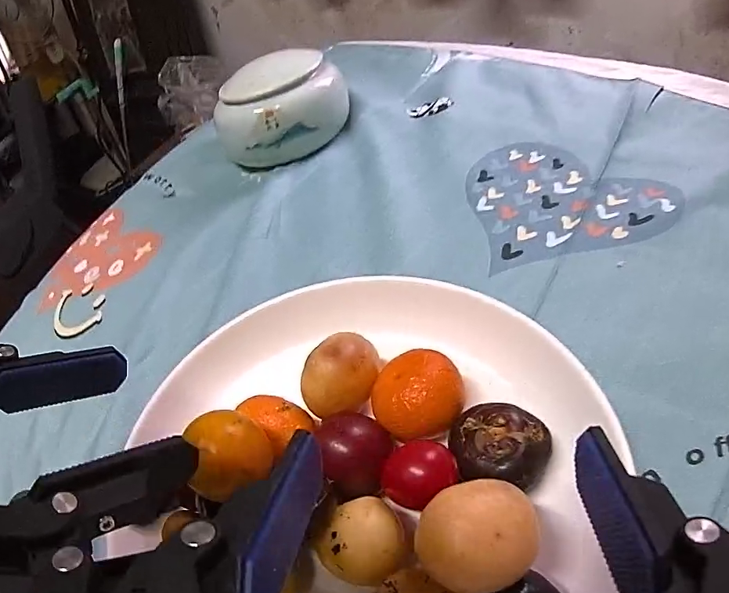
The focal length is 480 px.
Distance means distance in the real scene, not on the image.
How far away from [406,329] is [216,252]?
7.59 inches

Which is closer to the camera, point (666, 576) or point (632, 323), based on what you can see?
point (666, 576)

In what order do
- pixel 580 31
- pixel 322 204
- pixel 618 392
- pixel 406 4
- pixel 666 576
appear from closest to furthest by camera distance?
pixel 666 576
pixel 618 392
pixel 322 204
pixel 580 31
pixel 406 4

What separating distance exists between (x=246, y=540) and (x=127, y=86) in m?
1.795

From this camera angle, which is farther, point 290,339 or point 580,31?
point 580,31

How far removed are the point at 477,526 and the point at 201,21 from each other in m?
1.718

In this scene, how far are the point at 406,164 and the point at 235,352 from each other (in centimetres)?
21.6

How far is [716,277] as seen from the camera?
0.245 metres

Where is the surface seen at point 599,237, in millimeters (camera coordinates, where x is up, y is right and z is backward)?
(41, 156, -295)

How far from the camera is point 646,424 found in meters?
0.203

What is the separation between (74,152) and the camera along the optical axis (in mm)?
2386

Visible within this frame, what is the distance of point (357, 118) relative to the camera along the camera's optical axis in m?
0.463

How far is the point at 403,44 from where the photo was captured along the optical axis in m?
0.602

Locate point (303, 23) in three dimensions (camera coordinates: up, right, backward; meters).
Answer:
(0.764, -0.202, -1.204)

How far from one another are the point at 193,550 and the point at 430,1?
116.2 centimetres

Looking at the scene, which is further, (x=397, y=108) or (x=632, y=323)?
(x=397, y=108)

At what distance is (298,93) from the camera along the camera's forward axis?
1.335 ft

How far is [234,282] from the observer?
1.119ft

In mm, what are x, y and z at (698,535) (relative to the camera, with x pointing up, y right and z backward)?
(-41, 55, -60)

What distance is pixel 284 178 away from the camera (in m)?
0.420

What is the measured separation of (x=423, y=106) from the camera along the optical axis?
460 mm

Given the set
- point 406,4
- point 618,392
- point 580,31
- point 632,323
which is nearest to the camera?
point 618,392

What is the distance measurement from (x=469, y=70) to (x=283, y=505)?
1.697 feet
